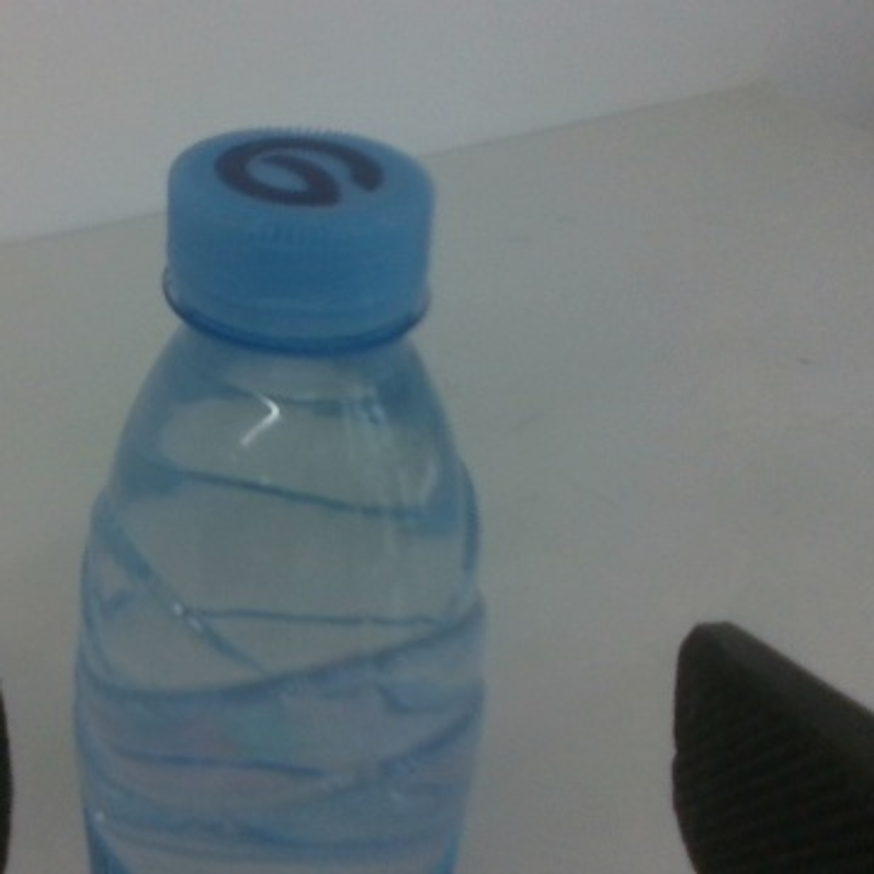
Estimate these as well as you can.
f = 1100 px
Question: From the wrist camera, does the bottle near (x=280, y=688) show up left or right of the gripper? Answer in JSON.
Answer: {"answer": "left"}

Question: how far till the fingertips are even with the bottle
Answer in cm. Answer in JSON.
Answer: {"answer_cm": 14.1}

